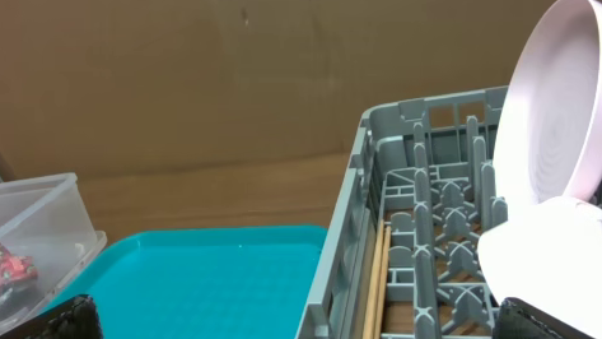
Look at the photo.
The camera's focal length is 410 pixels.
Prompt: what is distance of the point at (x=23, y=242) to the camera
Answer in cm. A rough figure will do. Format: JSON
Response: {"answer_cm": 43}

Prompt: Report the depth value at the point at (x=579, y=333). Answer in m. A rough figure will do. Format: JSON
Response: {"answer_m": 0.07}

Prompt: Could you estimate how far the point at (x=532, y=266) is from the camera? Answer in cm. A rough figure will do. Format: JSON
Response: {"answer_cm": 20}

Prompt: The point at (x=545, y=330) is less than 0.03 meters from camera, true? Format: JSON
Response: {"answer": false}

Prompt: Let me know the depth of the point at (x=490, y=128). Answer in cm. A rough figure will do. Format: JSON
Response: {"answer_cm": 46}

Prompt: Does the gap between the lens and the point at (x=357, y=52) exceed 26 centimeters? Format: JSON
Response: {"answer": true}

